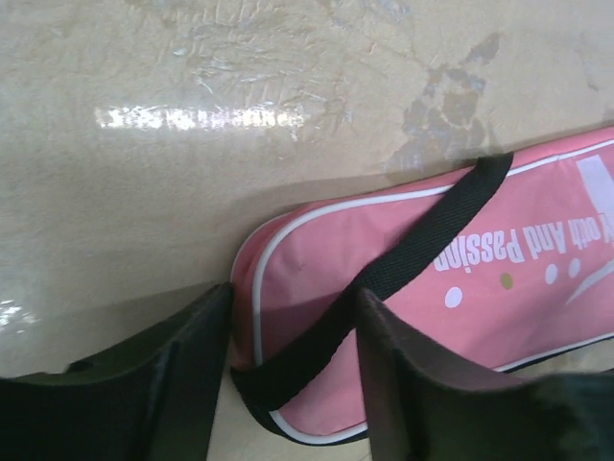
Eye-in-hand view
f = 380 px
Input: So how far away from us is point <263, 43> in this picture?
Output: 14.6cm
Input: What depth would a depth sensor at the camera report for the black strap at <413, 254>?
Output: 16.1cm
Input: For this photo, is point <118, 56> or point <554, 323> closer to the camera?
Output: point <118, 56>
Input: So how far away from us is point <300, 134> in this picture?
Output: 16.0cm
Input: Can you tell how far point <361, 283> is from the camera?
Output: 14.9cm
